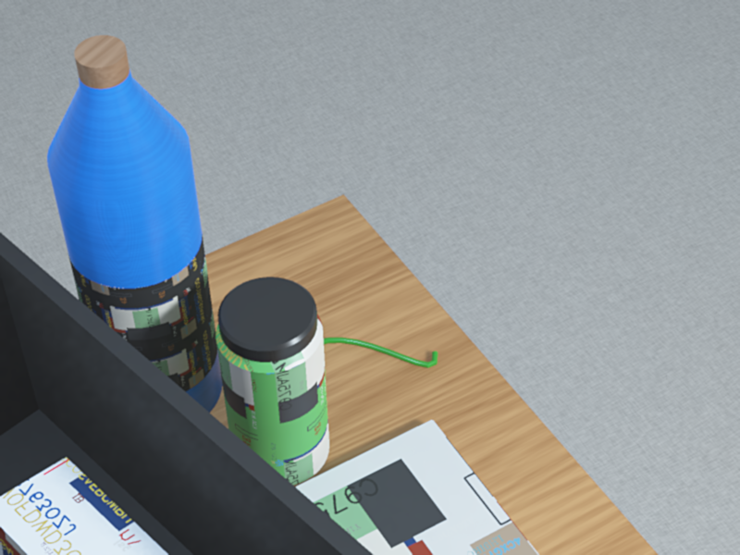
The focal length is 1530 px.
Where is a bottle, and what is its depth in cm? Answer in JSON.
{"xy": [135, 219], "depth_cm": 92.7}
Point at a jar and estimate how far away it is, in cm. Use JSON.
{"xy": [275, 374], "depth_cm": 95.5}
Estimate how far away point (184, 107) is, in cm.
274.0
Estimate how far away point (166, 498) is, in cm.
98.8
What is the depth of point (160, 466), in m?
0.96
